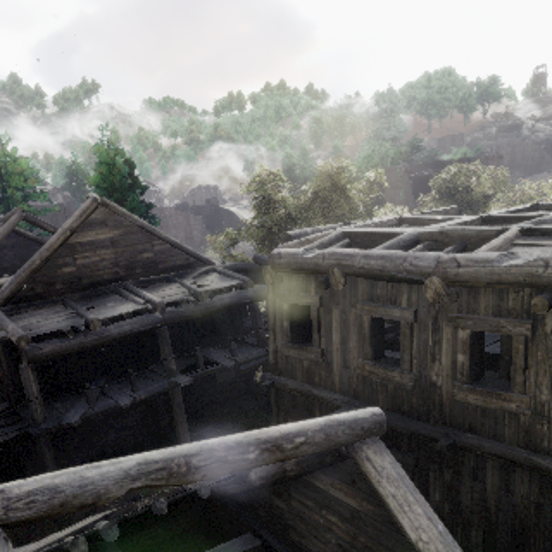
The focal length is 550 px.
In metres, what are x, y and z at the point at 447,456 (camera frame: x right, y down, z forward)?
(2.97, 3.15, 9.27)

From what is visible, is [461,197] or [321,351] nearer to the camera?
[321,351]

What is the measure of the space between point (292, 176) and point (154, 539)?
65.4 m

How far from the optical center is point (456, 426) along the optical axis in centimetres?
914

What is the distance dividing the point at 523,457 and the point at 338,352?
4119mm

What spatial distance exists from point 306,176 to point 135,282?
54.8m

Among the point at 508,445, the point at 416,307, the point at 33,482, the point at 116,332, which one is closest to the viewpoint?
the point at 33,482

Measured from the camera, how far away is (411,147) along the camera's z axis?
154 ft

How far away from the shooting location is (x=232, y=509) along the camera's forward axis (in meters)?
10.0

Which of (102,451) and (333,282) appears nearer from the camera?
(333,282)

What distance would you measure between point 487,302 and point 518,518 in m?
3.45

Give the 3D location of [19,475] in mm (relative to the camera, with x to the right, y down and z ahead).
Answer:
(-8922, 6950, 18054)

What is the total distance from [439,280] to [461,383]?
1720mm

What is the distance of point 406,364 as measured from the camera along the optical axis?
979cm

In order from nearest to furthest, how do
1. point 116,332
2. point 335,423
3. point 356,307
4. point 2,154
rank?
point 335,423 < point 356,307 < point 116,332 < point 2,154

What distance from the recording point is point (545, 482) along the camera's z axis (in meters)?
7.92

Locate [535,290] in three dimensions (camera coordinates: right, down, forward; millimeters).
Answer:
(3598, 262, 7853)

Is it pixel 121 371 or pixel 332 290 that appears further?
pixel 121 371

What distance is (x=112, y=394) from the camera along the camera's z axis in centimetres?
1761

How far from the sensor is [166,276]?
21.2 metres

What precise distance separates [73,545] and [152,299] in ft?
37.6

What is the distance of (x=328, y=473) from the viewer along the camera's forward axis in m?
7.90

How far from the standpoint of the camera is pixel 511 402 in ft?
26.9
